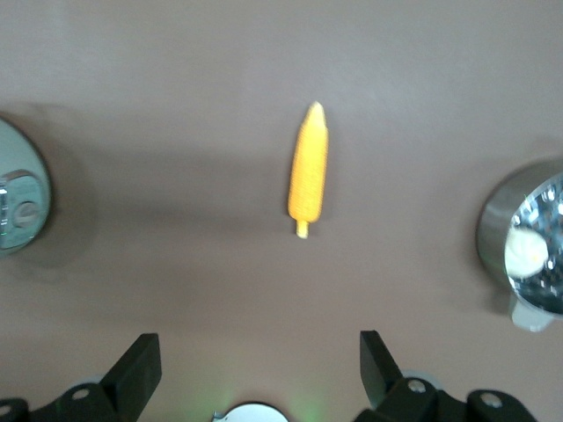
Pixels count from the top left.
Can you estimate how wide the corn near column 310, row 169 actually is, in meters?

0.054 m

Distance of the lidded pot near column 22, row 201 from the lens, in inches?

19.5 in

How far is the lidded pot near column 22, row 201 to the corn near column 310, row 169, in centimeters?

42.7 cm

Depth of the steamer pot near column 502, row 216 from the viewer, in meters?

0.507 m

